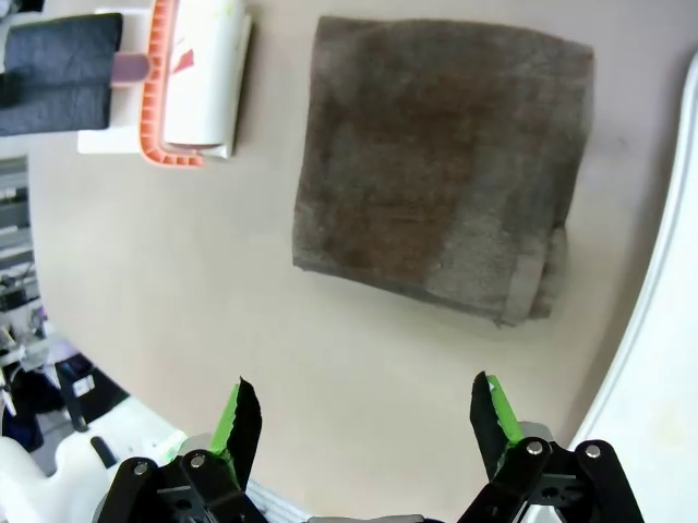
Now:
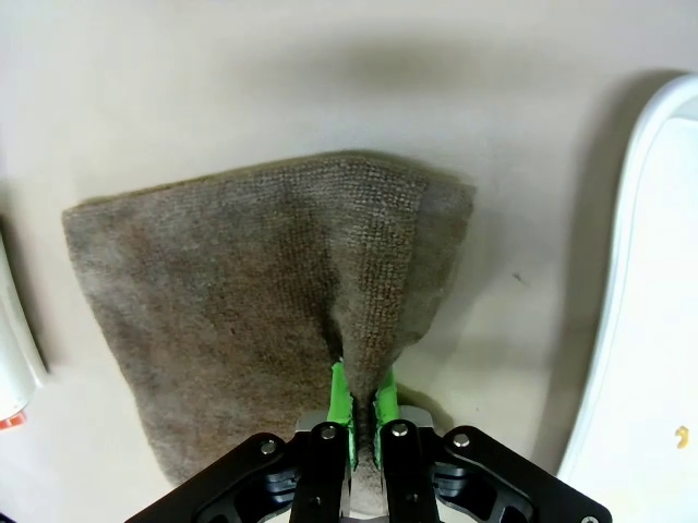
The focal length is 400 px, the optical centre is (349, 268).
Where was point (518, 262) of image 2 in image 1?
[622, 130]
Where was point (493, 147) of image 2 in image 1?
[614, 53]
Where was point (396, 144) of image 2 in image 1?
[556, 34]
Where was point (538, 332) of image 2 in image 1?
[629, 191]
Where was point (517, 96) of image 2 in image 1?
[631, 29]
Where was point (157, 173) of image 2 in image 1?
[400, 15]
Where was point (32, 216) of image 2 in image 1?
[281, 26]
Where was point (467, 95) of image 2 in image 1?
[602, 20]
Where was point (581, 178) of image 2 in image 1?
[668, 89]
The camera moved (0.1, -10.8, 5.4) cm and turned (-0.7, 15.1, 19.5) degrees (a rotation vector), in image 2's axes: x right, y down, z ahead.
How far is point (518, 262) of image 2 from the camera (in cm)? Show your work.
In image 1: (622, 130)
Lens distortion: too large to triangulate
Depth by eye ~ 14.0 cm
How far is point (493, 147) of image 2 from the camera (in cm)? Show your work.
In image 1: (614, 53)
Lens distortion: too large to triangulate
Depth by eye ~ 12.6 cm
